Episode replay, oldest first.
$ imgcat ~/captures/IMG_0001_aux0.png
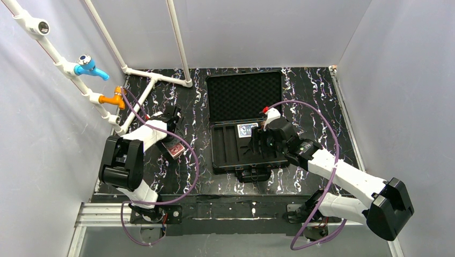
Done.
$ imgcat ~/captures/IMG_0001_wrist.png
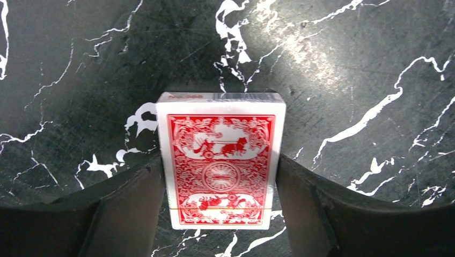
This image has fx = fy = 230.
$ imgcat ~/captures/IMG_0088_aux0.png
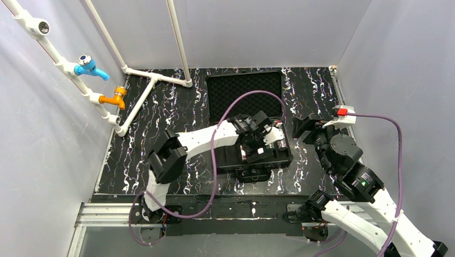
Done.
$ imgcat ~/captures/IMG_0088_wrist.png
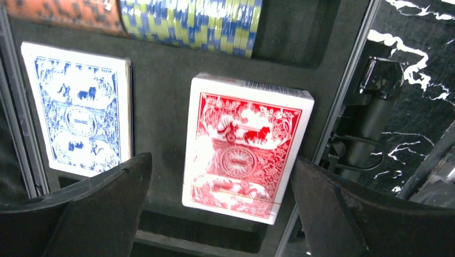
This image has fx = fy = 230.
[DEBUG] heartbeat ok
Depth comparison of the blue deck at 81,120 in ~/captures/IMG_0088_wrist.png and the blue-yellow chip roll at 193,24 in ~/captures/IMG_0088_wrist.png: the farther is the blue deck.
